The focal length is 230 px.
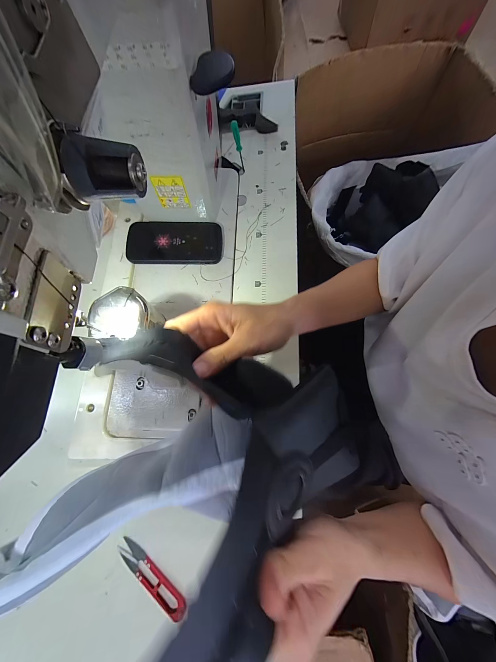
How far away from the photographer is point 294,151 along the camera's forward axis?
48.4 cm

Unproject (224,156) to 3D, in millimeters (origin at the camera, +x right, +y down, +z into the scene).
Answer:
(-50, -369, 495)

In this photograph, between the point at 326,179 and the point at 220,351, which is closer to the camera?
the point at 220,351

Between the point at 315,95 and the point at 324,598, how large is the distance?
45.06 inches

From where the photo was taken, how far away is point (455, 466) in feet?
0.774

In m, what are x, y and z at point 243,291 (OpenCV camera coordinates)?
(-0.008, -0.069, 0.413)

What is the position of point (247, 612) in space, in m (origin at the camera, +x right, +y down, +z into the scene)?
(0.000, 0.144, 0.120)

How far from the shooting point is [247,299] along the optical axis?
41.2cm

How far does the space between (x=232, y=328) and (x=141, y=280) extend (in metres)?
0.266

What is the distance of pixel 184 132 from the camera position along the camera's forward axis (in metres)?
0.290

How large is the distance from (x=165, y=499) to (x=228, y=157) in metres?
0.585

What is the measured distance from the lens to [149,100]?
0.256 meters

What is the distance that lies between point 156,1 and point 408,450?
20.37 inches

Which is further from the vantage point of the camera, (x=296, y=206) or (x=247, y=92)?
(x=247, y=92)

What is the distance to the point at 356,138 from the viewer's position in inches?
36.96

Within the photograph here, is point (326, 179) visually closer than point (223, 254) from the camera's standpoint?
No

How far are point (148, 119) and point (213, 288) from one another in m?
0.228

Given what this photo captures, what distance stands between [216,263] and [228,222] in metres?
0.092

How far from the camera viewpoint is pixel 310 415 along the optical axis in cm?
17.7

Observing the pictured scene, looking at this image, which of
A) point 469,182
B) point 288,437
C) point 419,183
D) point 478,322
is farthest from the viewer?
point 419,183

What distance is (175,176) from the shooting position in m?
0.345

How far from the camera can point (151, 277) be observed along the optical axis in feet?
1.360

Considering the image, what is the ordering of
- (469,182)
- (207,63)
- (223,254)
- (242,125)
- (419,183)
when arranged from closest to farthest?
(469,182), (207,63), (223,254), (242,125), (419,183)
